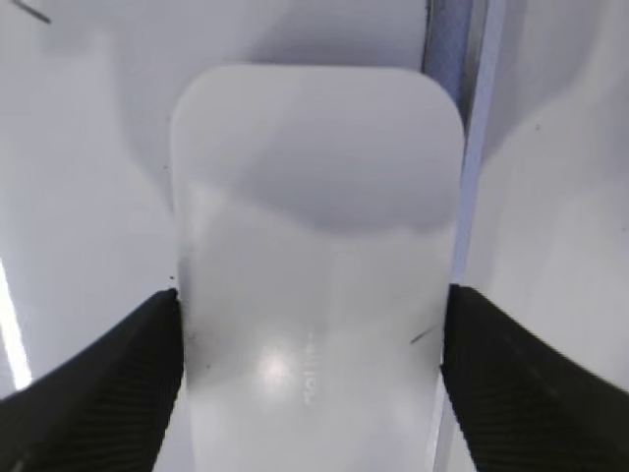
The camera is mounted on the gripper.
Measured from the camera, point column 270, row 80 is 10 cm away.
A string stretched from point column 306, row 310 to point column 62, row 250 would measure 8 cm.
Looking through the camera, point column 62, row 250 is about 14 cm away.
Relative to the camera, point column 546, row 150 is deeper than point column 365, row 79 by 4 cm.
